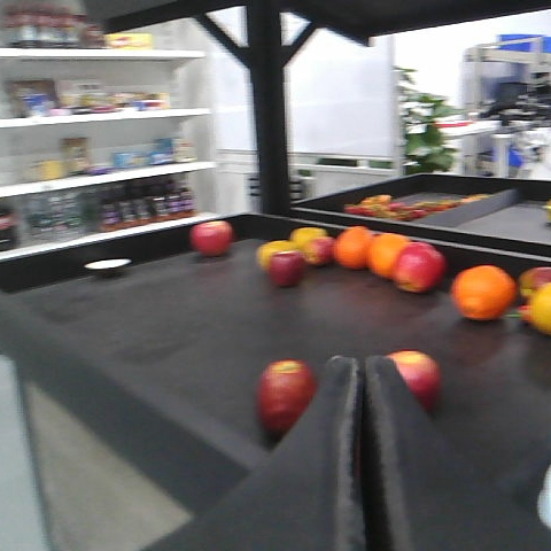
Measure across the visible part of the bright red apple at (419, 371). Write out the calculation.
Real size ≈ 6.5 cm
Endpoints: (405, 350), (438, 397)
Size in the image = √((438 - 405)² + (397 - 350)²) = 57 px
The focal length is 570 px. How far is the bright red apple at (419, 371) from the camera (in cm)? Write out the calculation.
Distance = focal length · real size / size in the image = 570 · 6.5 / 57 = 65.0 cm
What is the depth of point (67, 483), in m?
1.02
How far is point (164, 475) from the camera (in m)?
0.61
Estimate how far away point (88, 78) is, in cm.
303.4
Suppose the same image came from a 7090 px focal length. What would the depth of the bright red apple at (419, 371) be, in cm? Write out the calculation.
Distance = focal length · real size / size in the image = 7090 · 6.5 / 57 = 808.5 cm
